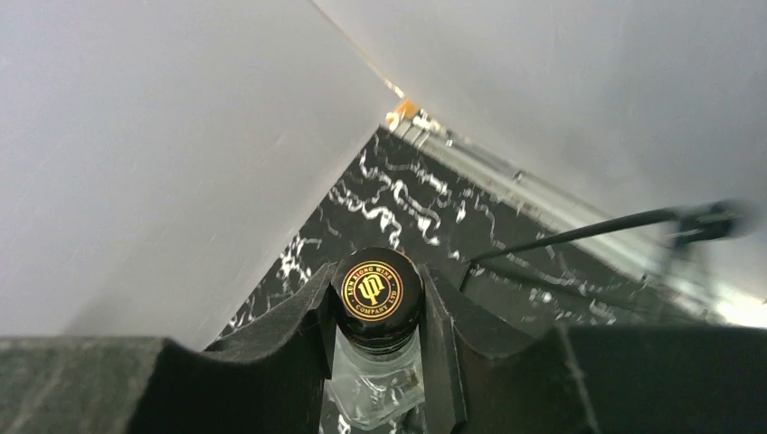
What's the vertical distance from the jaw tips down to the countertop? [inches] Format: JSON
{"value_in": 9.2}

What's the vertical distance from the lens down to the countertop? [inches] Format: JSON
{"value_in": 13.3}

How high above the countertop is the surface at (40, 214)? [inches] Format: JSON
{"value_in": 10.9}

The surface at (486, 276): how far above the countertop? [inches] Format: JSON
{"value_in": 0.0}

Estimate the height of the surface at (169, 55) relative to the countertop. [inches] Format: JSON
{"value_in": 10.6}

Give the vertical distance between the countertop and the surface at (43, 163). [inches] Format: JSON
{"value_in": 11.9}

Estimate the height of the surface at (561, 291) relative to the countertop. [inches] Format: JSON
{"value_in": 0.0}

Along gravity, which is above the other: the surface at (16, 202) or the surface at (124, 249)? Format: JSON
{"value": "surface at (16, 202)"}

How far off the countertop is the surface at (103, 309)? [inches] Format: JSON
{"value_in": 6.2}

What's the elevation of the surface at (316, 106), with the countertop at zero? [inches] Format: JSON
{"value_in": 3.8}

